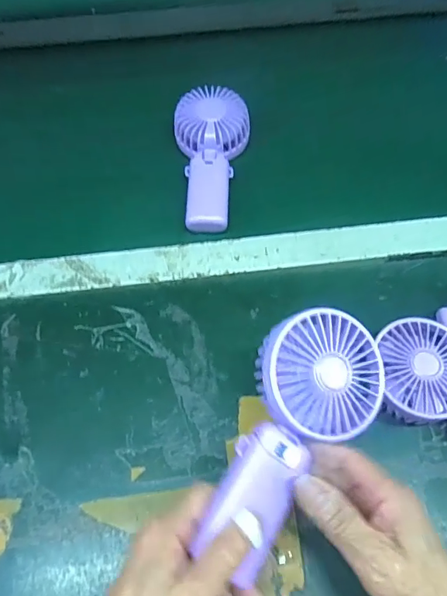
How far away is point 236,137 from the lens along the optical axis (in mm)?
528

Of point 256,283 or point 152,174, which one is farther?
point 152,174

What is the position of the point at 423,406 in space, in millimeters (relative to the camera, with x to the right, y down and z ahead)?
(162, 87, 373)

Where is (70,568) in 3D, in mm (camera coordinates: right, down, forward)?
(-118, 209, 356)

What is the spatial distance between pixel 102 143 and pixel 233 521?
0.70 metres

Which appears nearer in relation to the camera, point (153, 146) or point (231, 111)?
point (231, 111)

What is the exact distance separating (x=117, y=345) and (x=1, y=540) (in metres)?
0.18

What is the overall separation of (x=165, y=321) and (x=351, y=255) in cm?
20.4

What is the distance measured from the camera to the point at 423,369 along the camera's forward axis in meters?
0.38

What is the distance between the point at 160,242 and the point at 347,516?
669 mm

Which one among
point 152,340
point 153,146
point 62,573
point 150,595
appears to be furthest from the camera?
point 153,146

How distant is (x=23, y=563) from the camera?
0.36 meters

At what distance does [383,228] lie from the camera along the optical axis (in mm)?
492

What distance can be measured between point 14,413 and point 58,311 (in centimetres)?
10.3

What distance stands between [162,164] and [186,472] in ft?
1.97

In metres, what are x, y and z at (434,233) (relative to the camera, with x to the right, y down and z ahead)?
(0.226, -0.069, 0.493)

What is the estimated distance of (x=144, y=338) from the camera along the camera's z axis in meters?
0.45

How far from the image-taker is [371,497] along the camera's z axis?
280 millimetres

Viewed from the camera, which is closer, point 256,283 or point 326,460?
point 326,460

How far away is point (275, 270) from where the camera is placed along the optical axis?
18.73 inches

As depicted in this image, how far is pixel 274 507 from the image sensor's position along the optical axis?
0.28m

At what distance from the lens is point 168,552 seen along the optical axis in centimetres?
25.6

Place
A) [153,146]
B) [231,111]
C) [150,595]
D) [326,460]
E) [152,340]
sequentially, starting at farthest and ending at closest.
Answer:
[153,146] → [231,111] → [152,340] → [326,460] → [150,595]
